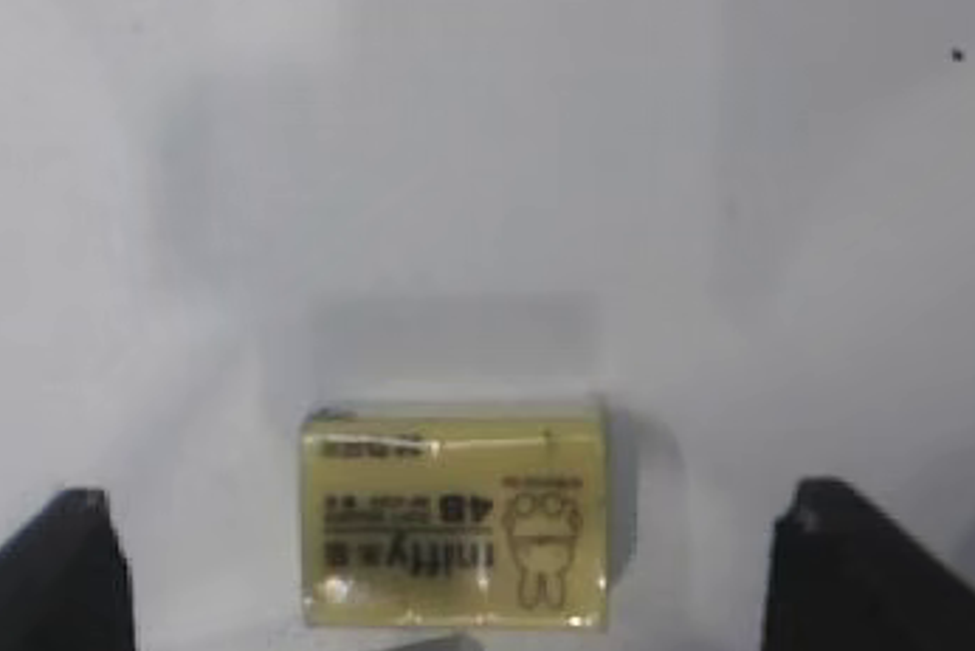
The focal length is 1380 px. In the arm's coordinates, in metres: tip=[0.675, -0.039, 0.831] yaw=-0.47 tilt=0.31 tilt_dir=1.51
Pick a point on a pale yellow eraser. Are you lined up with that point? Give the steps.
Pale yellow eraser: pixel (443, 514)
Going straight down, the gripper lands at: (463, 454)
Offset right in the picture ≈ -0.003 m
Offset up in the picture ≈ -0.006 m
Picture right, in the arm's axes = (cos(yaw), sin(yaw)) = (cos(-0.47), sin(-0.47)) = (0.892, -0.453)
Picture up, in the arm's axes = (-sin(yaw), cos(yaw)) = (0.453, 0.892)
Move = offset right × picture right + offset up × picture up = -0.003 × (0.892, -0.453) + (-0.006) × (0.453, 0.892) = (-0.005, -0.004) m
Target = tip + move = (0.675, -0.039) + (-0.005, -0.004) = (0.670, -0.043) m
Length of the move = √((-0.005)² + (-0.004)²) = 0.006 m
Lined up (within 0.02 m)? 0.006 < 0.02, so yes
